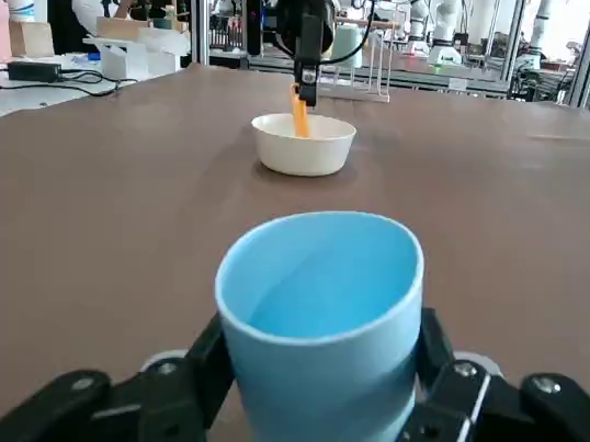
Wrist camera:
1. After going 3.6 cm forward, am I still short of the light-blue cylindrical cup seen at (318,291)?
No.
